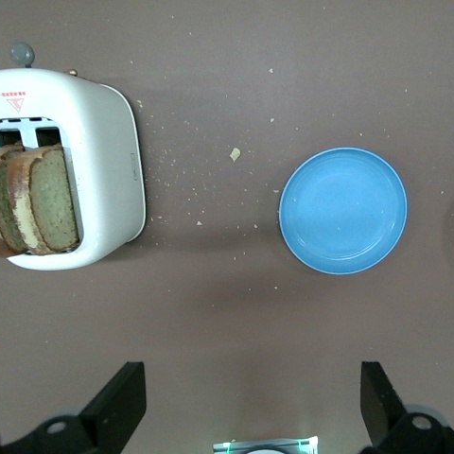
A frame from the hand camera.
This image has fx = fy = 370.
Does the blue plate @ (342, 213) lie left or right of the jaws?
right
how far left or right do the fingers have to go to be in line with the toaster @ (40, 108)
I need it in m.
0.241 m to the left
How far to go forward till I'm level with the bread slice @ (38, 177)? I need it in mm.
about 195 mm
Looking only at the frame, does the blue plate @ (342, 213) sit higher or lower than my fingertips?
higher
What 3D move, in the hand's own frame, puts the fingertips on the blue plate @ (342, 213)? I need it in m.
0.114 m to the right, 0.054 m up, 0.428 m forward
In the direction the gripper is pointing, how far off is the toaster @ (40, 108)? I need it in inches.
about 9.3 in
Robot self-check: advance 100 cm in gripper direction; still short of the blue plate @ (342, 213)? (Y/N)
N
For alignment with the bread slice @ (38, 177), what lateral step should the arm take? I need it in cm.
22.1 cm to the left
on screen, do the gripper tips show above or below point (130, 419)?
above
